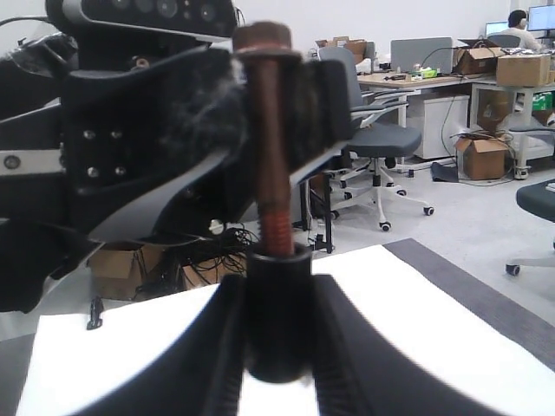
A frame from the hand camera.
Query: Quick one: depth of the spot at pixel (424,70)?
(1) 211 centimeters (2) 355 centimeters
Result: 2
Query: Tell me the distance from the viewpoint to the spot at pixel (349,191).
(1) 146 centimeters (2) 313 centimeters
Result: 2
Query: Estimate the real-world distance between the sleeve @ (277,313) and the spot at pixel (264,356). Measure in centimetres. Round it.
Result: 1 centimeter
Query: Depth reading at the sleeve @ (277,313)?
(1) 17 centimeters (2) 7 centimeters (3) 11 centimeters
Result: 3
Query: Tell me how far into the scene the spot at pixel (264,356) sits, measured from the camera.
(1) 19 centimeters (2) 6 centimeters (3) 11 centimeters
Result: 3
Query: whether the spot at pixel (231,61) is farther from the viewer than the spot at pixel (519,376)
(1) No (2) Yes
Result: 1
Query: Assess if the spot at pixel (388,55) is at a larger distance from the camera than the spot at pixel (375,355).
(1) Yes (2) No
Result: 1
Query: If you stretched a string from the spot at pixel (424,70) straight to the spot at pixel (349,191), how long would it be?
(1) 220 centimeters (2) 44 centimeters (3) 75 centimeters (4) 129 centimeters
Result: 4
